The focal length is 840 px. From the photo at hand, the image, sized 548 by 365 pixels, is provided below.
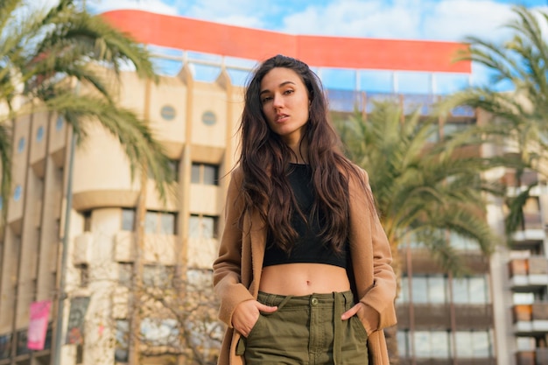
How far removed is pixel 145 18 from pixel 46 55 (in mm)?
30080

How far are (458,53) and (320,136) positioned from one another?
1521 centimetres

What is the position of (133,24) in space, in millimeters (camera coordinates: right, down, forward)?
(-6770, -7593, 40625)

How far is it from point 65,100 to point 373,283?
29.5 feet

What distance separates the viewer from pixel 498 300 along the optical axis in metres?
43.0

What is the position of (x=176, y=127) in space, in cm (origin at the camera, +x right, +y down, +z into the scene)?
(-457, -258, 3947)

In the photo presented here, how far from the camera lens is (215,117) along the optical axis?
132 feet

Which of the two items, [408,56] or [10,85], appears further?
[408,56]

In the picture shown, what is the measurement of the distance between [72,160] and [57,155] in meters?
17.1

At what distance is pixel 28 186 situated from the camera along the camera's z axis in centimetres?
4441

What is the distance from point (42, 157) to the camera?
141ft

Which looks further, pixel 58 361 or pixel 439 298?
pixel 439 298

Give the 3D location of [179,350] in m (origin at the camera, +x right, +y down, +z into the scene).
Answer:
(-1.95, 3.49, 17.48)

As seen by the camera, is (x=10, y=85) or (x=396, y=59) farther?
(x=396, y=59)

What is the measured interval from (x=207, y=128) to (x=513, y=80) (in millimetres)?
24826

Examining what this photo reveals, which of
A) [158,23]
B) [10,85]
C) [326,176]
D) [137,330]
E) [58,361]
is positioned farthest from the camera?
[158,23]

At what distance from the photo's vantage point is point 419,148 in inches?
723

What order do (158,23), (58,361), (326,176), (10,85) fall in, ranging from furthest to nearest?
1. (158,23)
2. (58,361)
3. (10,85)
4. (326,176)

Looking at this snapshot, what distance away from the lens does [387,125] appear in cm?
1894

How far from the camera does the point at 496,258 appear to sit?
143ft

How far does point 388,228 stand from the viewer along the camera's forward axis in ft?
59.8

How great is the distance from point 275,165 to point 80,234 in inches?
1478

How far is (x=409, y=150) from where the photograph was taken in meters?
17.8
